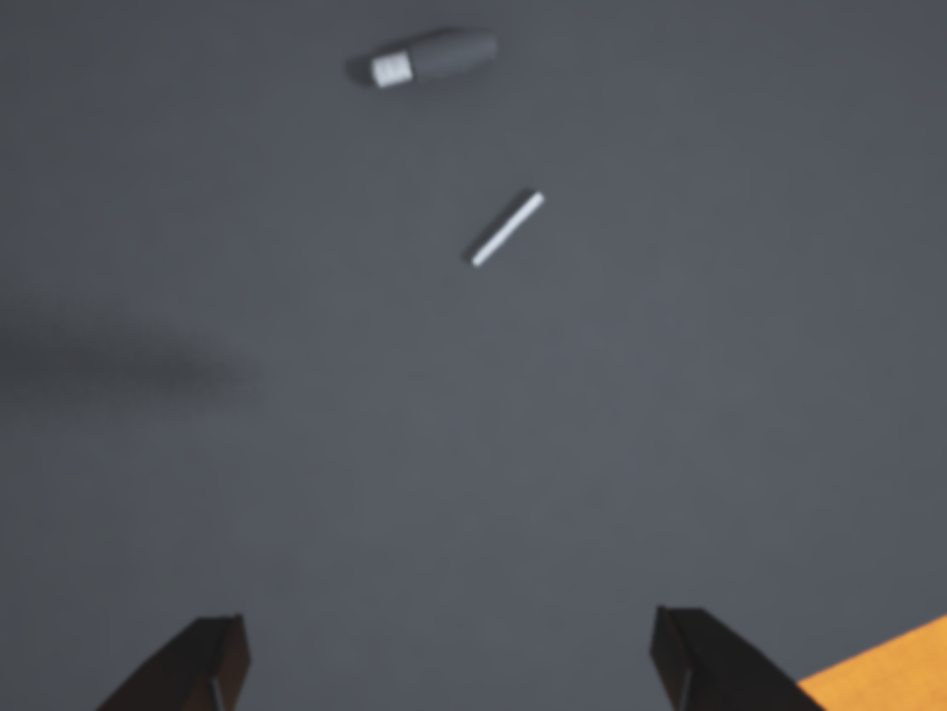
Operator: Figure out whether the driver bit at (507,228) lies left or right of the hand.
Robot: right
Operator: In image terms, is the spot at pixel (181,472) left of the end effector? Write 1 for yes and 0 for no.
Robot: 1
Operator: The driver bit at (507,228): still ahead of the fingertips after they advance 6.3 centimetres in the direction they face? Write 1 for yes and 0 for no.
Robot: 1
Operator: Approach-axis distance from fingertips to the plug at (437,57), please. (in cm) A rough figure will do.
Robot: 11
